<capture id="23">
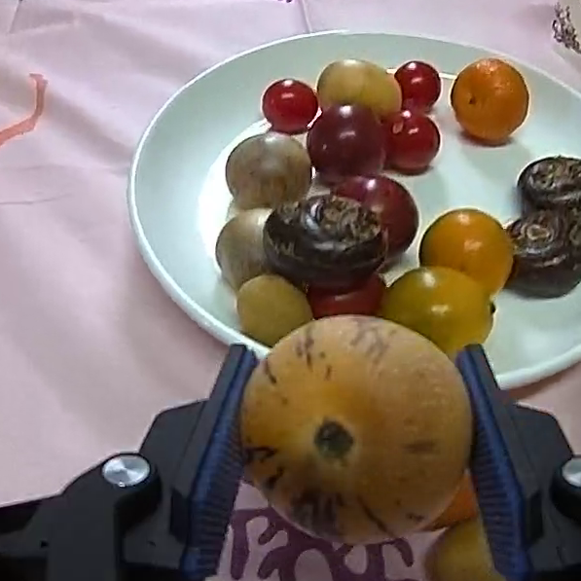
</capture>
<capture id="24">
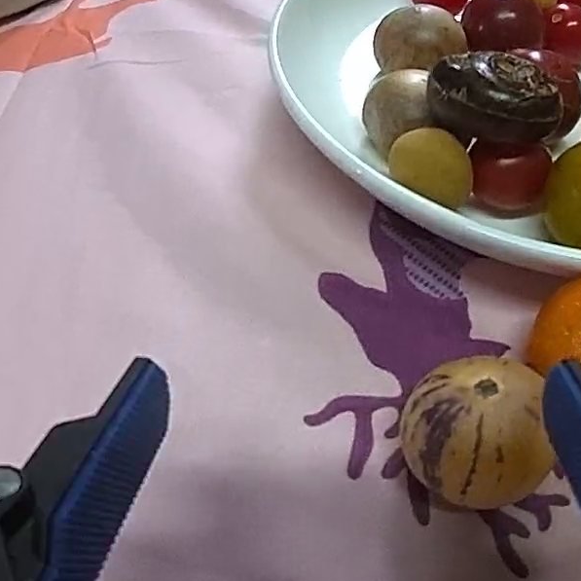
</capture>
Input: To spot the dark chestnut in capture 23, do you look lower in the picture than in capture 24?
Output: yes
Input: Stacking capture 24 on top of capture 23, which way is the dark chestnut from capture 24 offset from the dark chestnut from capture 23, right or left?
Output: right
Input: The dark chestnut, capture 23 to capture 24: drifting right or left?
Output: right
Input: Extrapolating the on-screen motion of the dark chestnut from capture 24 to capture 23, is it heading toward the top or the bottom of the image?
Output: the bottom
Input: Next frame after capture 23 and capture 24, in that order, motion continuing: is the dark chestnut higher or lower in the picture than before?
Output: higher
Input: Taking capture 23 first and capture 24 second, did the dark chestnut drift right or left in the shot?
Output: right
